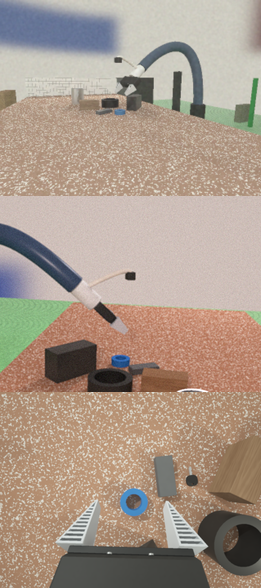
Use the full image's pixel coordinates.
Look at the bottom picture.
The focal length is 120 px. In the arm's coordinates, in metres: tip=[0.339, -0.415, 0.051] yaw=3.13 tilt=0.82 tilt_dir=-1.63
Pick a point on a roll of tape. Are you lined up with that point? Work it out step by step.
Roll of tape: pixel (135, 510)
Where the gripper would land, going straight down: (129, 498)
Offset right in the picture ≈ 0.011 m
Offset up in the picture ≈ -0.022 m
Picture right, in the arm's axes = (cos(yaw), sin(yaw)) = (cos(3.13), sin(3.13)) = (-1.000, 0.012)
Picture up, in the arm's axes = (-sin(yaw), cos(yaw)) = (-0.012, -1.000)
Move = offset right × picture right + offset up × picture up = 0.011 × (-1.000, 0.012) + (-0.022) × (-0.012, -1.000) = (-0.011, 0.022) m
Goal = tip + move = (0.339, -0.415) + (-0.011, 0.022) = (0.328, -0.393) m
Length of the move = √((-0.011)² + 0.022²) = 0.025 m
Lined up (within 0.02 m)? 0.025 ≥ 0.02, so no
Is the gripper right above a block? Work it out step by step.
Block: pixel (165, 476)
Where the gripper would land, going straight down: (129, 498)
Offset right in the picture ≈ 0.069 m
Offset up in the picture ≈ 0.047 m
Picture right, in the arm's axes = (cos(yaw), sin(yaw)) = (cos(3.13), sin(3.13)) = (-1.000, 0.012)
Picture up, in the arm's axes = (-sin(yaw), cos(yaw)) = (-0.012, -1.000)
Move = offset right × picture right + offset up × picture up = 0.069 × (-1.000, 0.012) + 0.047 × (-0.012, -1.000) = (-0.070, -0.046) m
Goal = tip + move = (0.339, -0.415) + (-0.070, -0.046) = (0.269, -0.461) m
Length of the move = √((-0.070)² + (-0.046)²) = 0.084 m
Lined up (within 0.02 m)? 0.084 ≥ 0.02, so no
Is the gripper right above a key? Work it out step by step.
Key: pixel (191, 478)
Where the gripper would land, going straight down: (129, 498)
Offset right in the picture ≈ 0.130 m
Offset up in the picture ≈ 0.045 m
Picture right, in the arm's axes = (cos(yaw), sin(yaw)) = (cos(3.13), sin(3.13)) = (-1.000, 0.012)
Picture up, in the arm's axes = (-sin(yaw), cos(yaw)) = (-0.012, -1.000)
Move = offset right × picture right + offset up × picture up = 0.130 × (-1.000, 0.012) + 0.045 × (-0.012, -1.000) = (-0.131, -0.043) m
Goal = tip + move = (0.339, -0.415) + (-0.131, -0.043) = (0.208, -0.458) m
Length of the move = √((-0.131)² + (-0.043)²) = 0.138 m
Lined up (within 0.02 m)? 0.138 ≥ 0.02, so no
